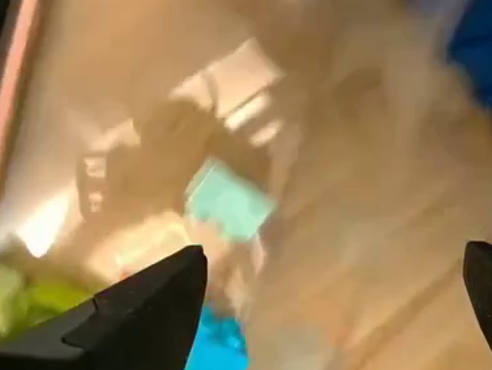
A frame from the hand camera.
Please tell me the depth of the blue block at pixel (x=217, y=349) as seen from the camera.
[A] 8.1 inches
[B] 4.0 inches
[A]
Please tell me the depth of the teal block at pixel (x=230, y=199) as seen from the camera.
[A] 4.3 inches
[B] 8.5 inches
[B]
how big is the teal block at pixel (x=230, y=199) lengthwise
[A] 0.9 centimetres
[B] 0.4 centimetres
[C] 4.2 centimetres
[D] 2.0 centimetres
[C]
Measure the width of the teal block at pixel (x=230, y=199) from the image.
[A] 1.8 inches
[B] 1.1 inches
[B]
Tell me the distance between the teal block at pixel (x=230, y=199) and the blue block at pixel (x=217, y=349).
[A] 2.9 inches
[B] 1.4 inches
[A]
